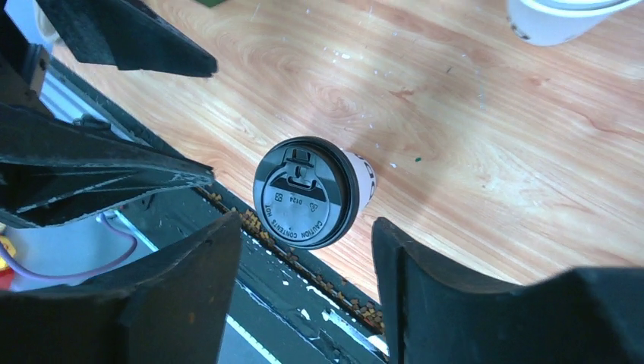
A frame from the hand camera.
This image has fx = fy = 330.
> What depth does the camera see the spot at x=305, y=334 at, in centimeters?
~39.4 cm
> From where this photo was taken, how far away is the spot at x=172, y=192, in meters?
~0.472 m
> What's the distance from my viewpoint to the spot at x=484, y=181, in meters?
~0.299 m
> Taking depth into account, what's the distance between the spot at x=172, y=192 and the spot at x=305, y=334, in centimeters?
~27.1 cm
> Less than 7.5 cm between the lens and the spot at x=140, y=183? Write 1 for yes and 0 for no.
0
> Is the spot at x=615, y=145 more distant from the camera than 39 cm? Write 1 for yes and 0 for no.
0
